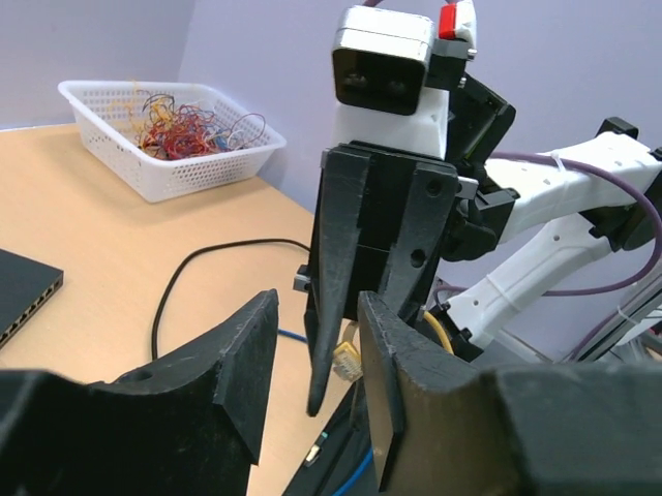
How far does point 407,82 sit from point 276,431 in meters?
0.41

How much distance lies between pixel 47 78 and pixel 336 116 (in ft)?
2.38

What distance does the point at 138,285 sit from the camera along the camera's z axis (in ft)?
1.77

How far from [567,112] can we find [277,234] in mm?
528

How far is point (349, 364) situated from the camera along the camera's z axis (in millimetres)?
169

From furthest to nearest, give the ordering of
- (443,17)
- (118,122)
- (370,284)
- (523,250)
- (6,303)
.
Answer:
(118,122)
(523,250)
(6,303)
(370,284)
(443,17)

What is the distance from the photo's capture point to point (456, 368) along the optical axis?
7.7cm

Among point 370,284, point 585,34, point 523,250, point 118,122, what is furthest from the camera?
point 118,122

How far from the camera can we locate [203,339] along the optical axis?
9.7 cm

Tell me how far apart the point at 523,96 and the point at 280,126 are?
0.48 m

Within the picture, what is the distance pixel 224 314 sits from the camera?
1.856 feet

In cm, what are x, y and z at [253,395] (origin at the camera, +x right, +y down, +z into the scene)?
(-2.1, 3.8, 10.7)

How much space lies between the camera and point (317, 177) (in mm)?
890

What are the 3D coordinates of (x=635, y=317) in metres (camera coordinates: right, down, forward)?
(0.504, 0.107, 0.669)

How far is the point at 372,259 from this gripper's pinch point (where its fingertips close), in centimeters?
6.8

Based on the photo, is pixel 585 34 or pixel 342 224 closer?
pixel 342 224

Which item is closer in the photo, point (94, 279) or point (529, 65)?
point (94, 279)

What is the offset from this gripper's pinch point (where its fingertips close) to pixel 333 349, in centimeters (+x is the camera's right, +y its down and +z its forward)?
(0.6, 2.6, 2.7)

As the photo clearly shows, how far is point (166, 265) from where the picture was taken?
23.18 inches

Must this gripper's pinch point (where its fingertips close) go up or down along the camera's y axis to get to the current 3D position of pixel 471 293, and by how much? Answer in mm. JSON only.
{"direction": "down", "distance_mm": 35}

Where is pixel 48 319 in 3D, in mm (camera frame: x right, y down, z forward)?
(-322, 74, 450)

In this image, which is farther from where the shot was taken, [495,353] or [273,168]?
[273,168]

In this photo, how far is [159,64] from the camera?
86.7cm

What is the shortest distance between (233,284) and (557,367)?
609 millimetres

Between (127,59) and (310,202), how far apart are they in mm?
462

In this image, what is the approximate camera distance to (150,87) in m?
0.78

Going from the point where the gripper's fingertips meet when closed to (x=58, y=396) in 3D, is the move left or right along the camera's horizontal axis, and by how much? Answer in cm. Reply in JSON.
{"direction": "left", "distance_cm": 2.0}
